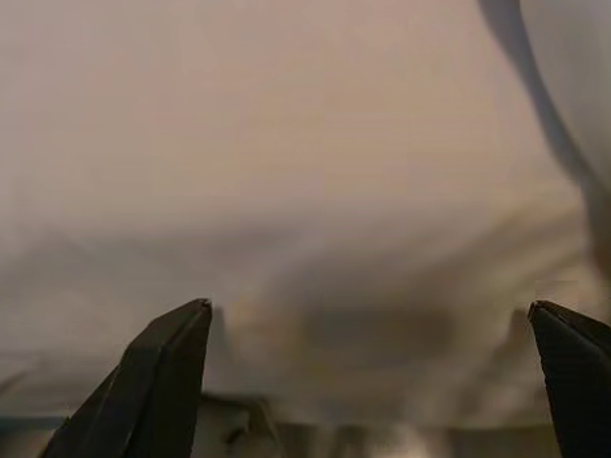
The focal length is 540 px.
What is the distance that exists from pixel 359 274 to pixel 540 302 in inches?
1.52

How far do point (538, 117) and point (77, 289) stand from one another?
0.384 ft

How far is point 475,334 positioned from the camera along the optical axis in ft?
0.430

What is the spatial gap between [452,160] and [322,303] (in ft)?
0.145

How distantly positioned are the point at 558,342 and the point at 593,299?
0.106 feet

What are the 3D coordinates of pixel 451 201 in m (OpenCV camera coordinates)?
(0.031, -0.006, 0.114)

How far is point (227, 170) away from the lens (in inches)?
4.72

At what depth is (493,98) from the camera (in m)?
0.125

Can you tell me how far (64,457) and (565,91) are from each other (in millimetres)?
105

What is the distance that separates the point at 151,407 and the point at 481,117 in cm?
9.6

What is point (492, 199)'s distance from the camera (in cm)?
11.6

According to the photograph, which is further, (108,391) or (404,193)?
(404,193)

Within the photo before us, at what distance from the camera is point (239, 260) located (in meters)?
0.121

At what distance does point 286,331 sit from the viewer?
13.3 centimetres

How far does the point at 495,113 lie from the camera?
12.6 centimetres

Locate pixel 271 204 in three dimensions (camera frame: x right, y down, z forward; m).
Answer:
(-0.008, -0.005, 0.117)

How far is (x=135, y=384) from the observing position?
78 mm

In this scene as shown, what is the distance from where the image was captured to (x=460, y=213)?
0.376 feet

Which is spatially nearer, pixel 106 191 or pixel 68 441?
pixel 68 441

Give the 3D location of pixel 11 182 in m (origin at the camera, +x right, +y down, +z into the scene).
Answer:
(-0.068, -0.011, 0.127)
